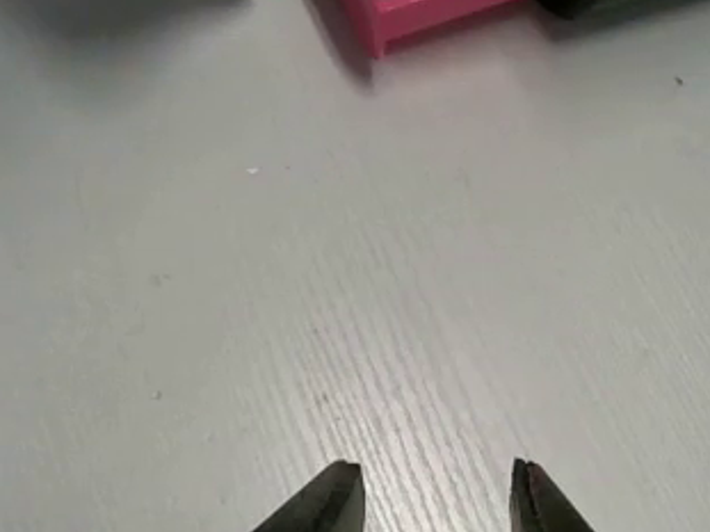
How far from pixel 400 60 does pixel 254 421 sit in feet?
0.517

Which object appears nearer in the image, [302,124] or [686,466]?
[686,466]

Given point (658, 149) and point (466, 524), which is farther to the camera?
point (658, 149)

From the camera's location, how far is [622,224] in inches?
13.36

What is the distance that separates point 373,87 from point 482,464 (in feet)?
0.505

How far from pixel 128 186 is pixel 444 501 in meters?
0.156

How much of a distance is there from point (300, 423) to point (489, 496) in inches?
2.65

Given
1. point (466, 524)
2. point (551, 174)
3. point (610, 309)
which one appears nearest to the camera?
point (466, 524)

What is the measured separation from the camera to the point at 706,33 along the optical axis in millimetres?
386

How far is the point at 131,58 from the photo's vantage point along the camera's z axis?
35.8 cm

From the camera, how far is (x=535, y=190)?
34.4 centimetres

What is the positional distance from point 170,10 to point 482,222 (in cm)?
14.6

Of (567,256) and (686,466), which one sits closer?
(686,466)

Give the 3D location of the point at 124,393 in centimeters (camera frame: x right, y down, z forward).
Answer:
(-7.4, 4.2, 29.8)

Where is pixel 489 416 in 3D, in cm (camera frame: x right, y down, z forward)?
(4.6, 5.2, 30.1)

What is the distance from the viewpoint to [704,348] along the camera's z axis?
12.52 inches

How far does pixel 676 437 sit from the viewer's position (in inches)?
11.87

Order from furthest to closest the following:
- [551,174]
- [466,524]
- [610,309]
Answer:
[551,174] → [610,309] → [466,524]

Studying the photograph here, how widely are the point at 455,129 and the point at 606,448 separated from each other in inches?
5.38

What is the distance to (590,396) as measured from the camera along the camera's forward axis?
0.307m

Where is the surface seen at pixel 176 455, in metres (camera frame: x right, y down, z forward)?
(-0.057, 0.061, 0.290)

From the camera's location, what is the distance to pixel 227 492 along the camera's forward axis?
285 mm

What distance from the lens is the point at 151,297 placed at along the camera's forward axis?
314mm
